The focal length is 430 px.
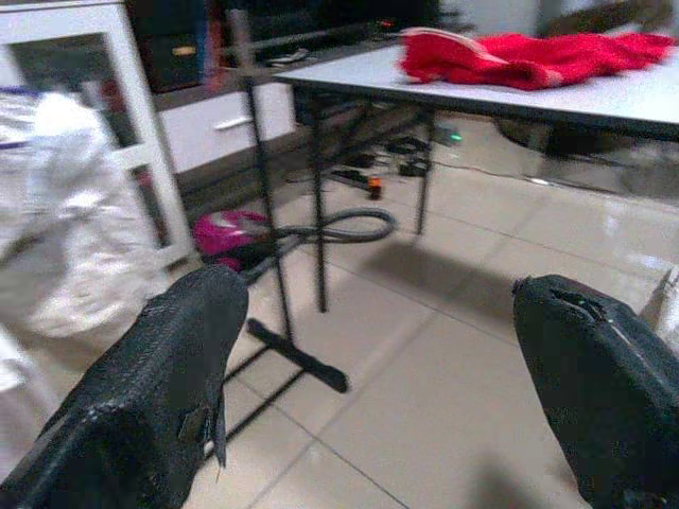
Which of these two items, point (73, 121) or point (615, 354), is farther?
point (73, 121)

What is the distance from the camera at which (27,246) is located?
21.29 inches

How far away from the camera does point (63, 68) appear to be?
102.5 centimetres

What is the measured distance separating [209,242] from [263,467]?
684 mm

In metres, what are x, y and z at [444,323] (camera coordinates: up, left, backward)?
(-0.190, -0.278, -1.181)

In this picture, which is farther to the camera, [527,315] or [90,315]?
[90,315]

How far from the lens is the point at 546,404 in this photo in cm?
8.8

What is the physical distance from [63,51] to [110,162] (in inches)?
27.68

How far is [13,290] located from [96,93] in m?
0.747

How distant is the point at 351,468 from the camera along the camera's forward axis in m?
0.876

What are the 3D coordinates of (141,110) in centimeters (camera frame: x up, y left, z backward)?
(39.2, 54.5, -115.9)

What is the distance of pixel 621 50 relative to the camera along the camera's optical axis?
0.800m

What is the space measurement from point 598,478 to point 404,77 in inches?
33.67

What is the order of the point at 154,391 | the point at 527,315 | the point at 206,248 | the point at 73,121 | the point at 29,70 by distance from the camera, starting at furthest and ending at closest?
the point at 206,248 > the point at 29,70 > the point at 73,121 > the point at 527,315 > the point at 154,391

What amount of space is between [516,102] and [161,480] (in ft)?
2.402

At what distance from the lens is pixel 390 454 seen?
89.3 centimetres

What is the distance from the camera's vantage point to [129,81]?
3.661 ft

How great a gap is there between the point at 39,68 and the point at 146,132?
26.8 cm

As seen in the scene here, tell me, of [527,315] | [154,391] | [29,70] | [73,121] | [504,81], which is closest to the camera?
[154,391]

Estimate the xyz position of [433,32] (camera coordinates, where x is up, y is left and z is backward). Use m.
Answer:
(0.394, -0.160, -0.754)

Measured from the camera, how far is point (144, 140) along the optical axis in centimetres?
118.9

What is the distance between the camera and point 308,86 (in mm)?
875
